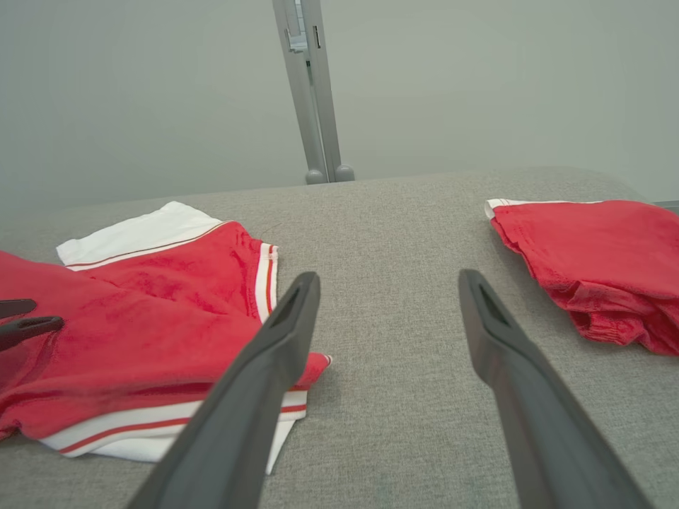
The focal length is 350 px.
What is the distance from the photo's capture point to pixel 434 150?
27.38 inches

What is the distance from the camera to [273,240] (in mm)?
340

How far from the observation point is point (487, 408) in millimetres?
192

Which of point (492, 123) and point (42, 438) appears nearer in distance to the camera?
point (42, 438)

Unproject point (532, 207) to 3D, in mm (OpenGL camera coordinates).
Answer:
(166, 41, -283)

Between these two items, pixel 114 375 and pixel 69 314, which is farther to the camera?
pixel 69 314

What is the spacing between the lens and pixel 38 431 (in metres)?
0.21

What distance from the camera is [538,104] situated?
2.046ft

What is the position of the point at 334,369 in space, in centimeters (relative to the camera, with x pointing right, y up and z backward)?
(-0.3, -7.4, -22.5)

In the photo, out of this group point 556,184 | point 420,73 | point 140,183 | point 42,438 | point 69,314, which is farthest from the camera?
point 140,183

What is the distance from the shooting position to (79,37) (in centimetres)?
59.0

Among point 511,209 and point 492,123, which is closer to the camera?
point 511,209

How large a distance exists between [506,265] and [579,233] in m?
0.06

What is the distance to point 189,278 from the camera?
0.30 meters

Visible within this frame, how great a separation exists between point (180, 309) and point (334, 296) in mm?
110

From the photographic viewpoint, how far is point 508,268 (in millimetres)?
274

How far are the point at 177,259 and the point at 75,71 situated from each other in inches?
21.12

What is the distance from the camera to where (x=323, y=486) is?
0.582 ft

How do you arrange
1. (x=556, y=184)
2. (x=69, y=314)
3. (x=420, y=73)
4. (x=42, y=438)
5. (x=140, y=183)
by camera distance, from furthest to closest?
1. (x=140, y=183)
2. (x=420, y=73)
3. (x=556, y=184)
4. (x=69, y=314)
5. (x=42, y=438)

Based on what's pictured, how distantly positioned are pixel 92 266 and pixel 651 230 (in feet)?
1.54

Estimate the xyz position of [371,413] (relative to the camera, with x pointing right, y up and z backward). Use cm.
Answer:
(1.9, -9.2, -20.1)

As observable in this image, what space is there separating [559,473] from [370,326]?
194 millimetres

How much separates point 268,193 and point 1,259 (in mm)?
247
